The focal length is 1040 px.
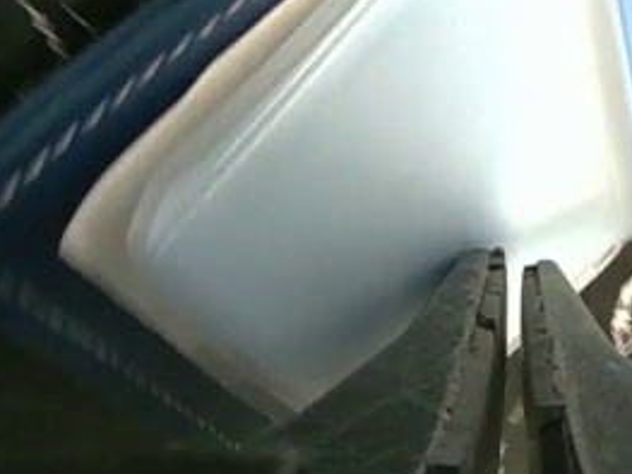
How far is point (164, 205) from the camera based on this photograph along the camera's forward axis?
0.106 metres

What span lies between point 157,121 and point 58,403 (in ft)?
0.127

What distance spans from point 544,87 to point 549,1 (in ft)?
0.044

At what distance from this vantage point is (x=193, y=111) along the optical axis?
0.100 metres

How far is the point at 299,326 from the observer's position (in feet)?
0.422

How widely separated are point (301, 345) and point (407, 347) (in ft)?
0.088

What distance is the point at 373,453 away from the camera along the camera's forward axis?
80 millimetres

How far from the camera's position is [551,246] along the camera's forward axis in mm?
151

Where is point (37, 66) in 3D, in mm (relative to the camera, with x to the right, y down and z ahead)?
(-23, -15, 94)

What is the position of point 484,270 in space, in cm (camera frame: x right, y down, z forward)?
(2.2, 0.4, 13.3)

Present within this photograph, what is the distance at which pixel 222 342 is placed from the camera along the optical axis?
123mm

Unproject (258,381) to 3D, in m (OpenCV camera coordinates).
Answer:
(-0.006, 0.017, 0.132)

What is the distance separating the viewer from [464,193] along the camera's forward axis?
0.131 meters

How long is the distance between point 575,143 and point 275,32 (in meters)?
0.055

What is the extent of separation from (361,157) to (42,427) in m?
0.045

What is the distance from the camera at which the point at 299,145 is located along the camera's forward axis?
0.363 feet

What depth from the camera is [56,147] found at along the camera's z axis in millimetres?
95
